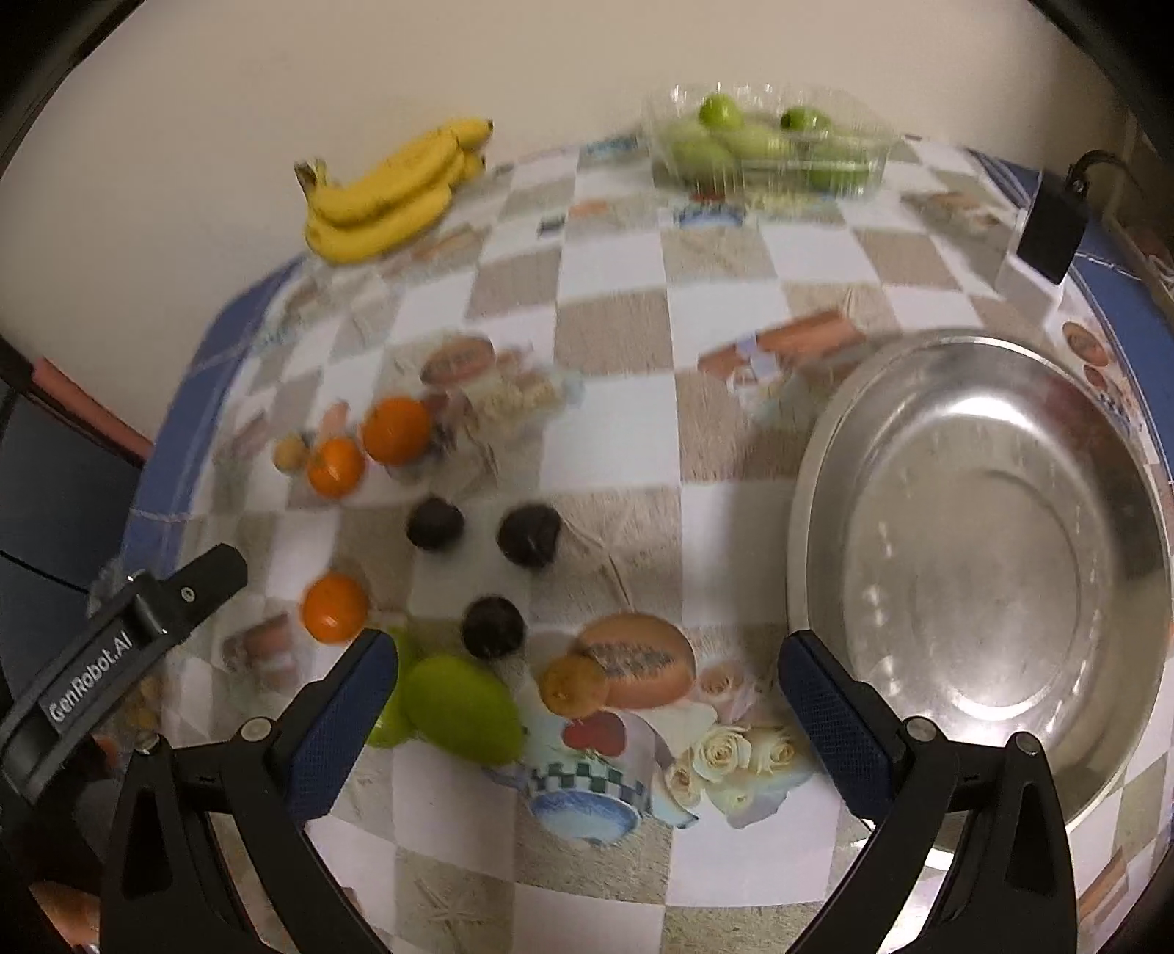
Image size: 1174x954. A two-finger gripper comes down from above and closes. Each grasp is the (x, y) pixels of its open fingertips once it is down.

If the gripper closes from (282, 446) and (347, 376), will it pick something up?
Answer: No

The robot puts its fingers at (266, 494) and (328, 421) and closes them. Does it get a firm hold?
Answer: Yes

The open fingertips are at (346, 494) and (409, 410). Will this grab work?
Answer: No

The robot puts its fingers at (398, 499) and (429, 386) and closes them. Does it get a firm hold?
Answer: Yes

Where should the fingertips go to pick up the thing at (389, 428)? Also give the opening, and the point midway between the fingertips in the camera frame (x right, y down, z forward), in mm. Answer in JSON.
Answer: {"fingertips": [[373, 482], [440, 396]], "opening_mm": 62, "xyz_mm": [-101, -37, 238]}

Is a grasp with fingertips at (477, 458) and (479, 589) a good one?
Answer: No

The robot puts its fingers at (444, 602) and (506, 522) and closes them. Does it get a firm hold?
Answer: No

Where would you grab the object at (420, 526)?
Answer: [[418, 572], [464, 487]]

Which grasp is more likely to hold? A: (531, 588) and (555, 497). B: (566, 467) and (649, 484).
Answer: A

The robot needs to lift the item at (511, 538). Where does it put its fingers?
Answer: [[485, 511], [593, 571]]

